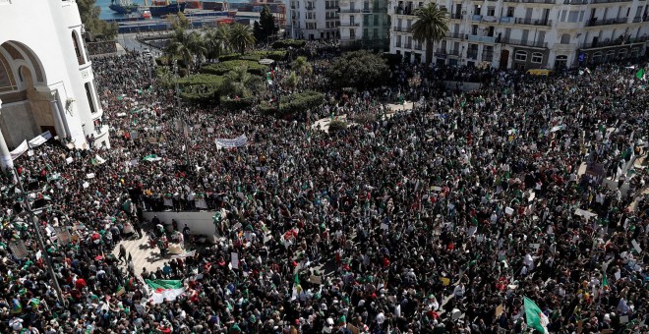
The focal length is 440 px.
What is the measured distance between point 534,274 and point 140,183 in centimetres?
1947

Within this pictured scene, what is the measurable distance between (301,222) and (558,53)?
4293cm

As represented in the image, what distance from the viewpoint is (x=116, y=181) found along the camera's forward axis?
954 inches

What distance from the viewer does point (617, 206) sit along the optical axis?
19547mm

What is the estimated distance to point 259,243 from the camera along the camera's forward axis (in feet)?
60.6

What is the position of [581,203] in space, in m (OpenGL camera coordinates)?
(12.37, -1.77, -21.17)

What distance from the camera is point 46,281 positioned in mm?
16203

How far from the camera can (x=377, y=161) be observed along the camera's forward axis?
2484 cm

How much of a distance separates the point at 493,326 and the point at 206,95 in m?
39.4

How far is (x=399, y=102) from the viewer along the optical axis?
1795 inches

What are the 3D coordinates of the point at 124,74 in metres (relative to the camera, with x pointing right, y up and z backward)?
(-25.11, 11.66, -55.25)

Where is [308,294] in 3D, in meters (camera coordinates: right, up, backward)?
(-0.56, -4.42, -15.27)

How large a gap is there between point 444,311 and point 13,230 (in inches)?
711

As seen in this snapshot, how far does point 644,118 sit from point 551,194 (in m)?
14.9

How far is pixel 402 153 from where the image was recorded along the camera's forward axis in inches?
1033

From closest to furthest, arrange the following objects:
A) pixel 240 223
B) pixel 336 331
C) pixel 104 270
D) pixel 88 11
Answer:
1. pixel 336 331
2. pixel 104 270
3. pixel 240 223
4. pixel 88 11

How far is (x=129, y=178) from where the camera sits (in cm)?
2508

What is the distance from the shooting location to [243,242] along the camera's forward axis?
18750 mm

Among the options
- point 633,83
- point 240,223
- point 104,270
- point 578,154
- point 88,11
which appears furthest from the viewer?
point 88,11

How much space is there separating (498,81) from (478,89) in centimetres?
476

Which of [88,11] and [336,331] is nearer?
[336,331]

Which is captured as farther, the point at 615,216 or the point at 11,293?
the point at 615,216

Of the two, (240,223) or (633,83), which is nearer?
(240,223)
